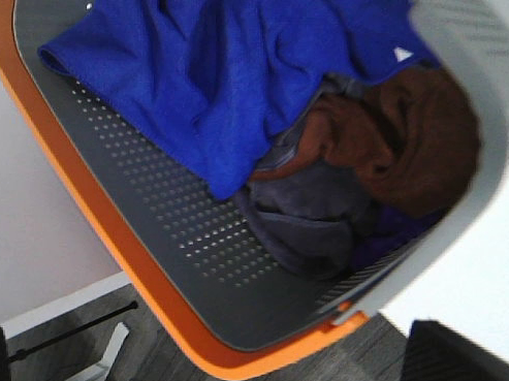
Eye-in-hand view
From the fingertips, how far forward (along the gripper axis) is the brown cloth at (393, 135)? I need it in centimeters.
That'd be 27.9 cm.

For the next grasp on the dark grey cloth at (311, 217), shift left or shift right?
Right, that's it.

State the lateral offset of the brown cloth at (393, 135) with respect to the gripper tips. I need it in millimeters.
Roughly 145 mm right for the brown cloth at (393, 135).

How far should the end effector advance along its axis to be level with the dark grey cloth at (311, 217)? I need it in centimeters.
Still 28.8 cm.

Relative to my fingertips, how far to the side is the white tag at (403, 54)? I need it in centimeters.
14.7 cm right, approximately.

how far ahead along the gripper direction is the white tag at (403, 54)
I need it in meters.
Something like 0.288 m.

